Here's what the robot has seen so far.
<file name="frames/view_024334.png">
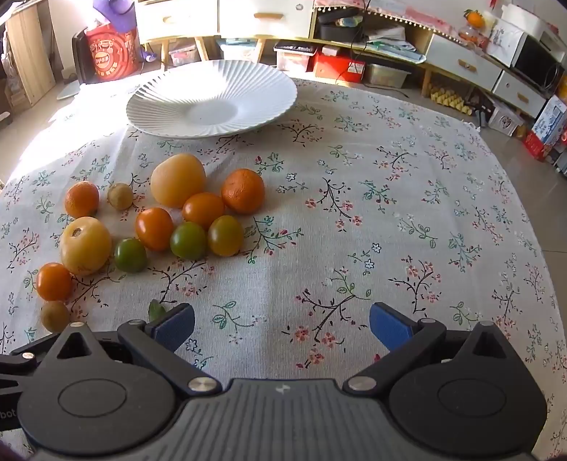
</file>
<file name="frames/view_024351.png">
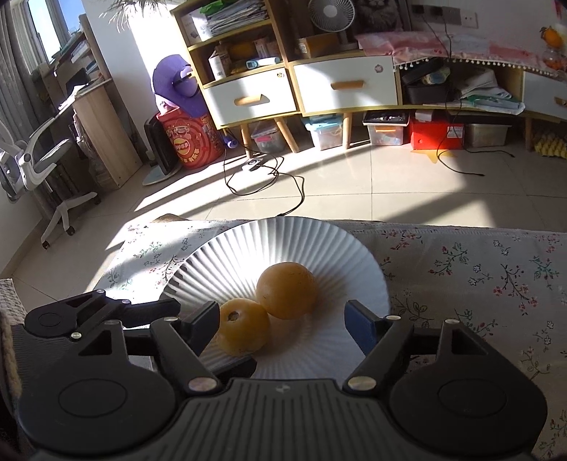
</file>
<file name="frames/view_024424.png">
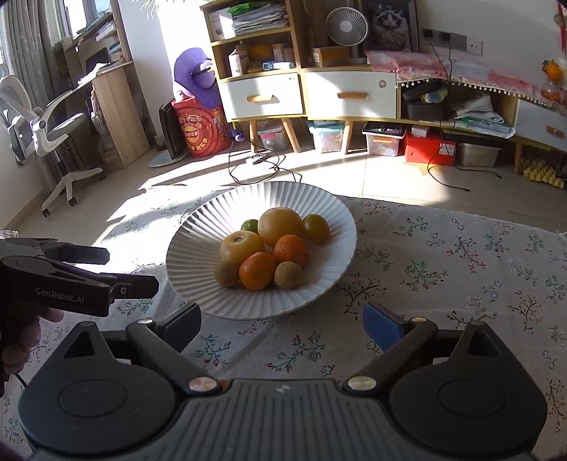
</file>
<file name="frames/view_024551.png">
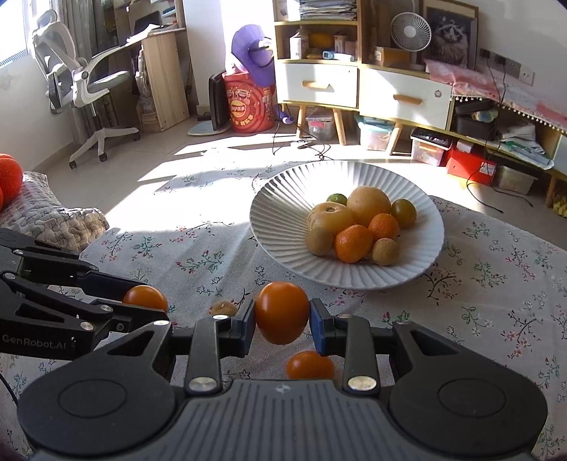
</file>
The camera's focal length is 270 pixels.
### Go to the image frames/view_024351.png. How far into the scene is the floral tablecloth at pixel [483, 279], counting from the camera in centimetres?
Around 20.4 centimetres.

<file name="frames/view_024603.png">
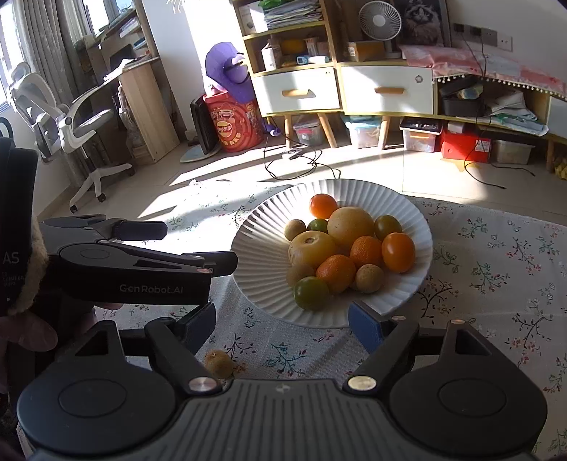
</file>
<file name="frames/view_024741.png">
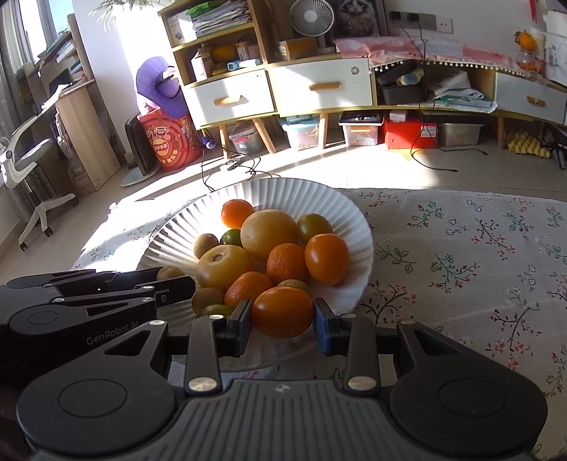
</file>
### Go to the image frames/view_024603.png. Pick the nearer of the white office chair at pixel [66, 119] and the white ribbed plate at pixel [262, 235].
The white ribbed plate is closest.

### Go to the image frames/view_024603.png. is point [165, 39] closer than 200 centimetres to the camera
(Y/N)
Y.

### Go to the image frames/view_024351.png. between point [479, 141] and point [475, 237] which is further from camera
Point [479, 141], I'd say.

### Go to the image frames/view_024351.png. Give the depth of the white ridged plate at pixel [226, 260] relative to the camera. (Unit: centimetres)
I'd say 27.4 centimetres.

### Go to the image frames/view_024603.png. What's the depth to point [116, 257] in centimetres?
Its depth is about 12.0 centimetres.

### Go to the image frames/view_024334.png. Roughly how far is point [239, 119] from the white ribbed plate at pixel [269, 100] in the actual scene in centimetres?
Roughly 4.6 centimetres in a straight line.

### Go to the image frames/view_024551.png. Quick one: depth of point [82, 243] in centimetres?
Roughly 33.2 centimetres from the viewpoint.

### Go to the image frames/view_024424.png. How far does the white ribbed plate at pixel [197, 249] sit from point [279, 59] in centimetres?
I get 107.8 centimetres.

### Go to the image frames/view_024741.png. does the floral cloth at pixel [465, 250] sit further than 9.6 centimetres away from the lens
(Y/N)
Y.

